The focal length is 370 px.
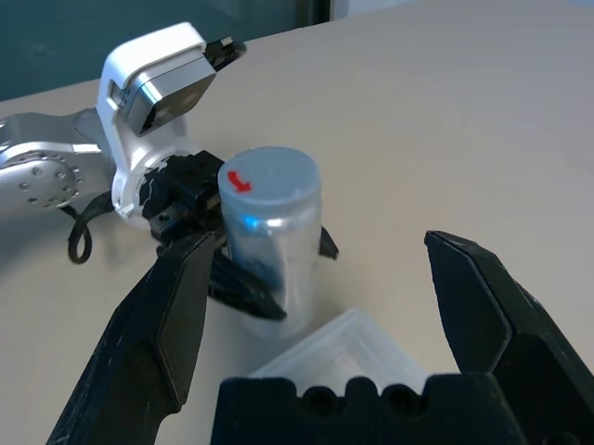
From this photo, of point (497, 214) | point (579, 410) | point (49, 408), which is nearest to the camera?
point (579, 410)

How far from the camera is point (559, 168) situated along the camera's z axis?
0.41 m

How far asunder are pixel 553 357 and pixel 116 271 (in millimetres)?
346

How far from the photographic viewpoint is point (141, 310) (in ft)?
0.28

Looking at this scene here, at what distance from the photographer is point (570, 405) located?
0.216 ft

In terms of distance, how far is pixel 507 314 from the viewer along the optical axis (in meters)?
0.08

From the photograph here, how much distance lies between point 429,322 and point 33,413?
0.964 feet

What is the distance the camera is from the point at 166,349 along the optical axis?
84mm

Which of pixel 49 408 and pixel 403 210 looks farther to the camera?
pixel 403 210

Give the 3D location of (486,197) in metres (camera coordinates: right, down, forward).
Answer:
(0.204, -0.026, 0.379)

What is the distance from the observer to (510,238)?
0.35m

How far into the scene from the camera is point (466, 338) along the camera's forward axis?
0.09 m

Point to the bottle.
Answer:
[268, 223]

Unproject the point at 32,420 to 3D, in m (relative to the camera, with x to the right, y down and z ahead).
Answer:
(-0.177, 0.135, 0.247)

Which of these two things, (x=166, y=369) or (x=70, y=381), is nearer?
(x=166, y=369)

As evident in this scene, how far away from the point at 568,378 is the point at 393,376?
208mm

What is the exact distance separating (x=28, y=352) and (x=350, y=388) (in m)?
0.32

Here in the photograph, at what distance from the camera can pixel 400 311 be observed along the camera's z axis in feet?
0.97
